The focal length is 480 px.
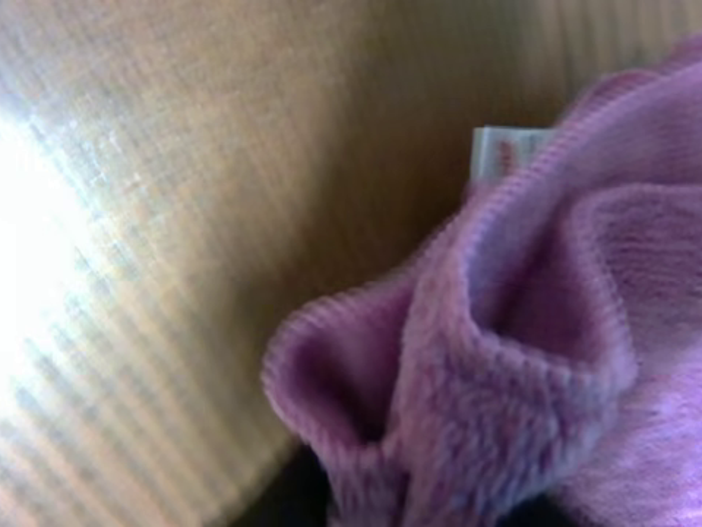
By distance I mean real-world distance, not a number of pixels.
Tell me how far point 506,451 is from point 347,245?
7.1 cm

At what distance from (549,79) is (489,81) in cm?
2.0

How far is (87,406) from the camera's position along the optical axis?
109 millimetres

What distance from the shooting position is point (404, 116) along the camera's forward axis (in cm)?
11.7

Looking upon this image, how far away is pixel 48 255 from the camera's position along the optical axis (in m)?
0.099

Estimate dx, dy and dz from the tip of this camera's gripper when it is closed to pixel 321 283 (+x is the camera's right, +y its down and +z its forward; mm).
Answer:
(-15, -29, 26)

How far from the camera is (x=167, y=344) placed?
11.2cm

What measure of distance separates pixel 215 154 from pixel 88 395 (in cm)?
6.0

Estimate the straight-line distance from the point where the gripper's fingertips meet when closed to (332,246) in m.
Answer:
0.047

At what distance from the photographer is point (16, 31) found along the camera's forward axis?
3.51 inches

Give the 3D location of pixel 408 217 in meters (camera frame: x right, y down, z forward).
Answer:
(0.015, -0.012, 0.124)

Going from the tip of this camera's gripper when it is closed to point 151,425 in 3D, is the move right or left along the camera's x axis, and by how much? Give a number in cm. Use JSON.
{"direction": "left", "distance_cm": 5.4}

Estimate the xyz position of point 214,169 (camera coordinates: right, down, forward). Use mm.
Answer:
(-29, -20, 105)

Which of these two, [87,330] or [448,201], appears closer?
[87,330]

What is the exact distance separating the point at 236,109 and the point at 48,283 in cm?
5.2

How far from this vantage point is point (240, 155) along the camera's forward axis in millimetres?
107

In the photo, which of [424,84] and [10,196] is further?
[424,84]

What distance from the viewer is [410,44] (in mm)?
113

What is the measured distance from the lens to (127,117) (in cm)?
9.8

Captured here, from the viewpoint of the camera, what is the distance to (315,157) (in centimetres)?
11.2

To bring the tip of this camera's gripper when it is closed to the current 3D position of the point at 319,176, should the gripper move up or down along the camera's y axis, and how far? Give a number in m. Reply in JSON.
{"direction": "up", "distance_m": 0.054}

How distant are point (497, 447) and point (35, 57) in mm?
102

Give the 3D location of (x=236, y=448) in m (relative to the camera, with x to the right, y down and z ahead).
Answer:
(-0.029, 0.047, 0.124)

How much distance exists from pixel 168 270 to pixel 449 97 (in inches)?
3.13

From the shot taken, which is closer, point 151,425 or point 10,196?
point 10,196
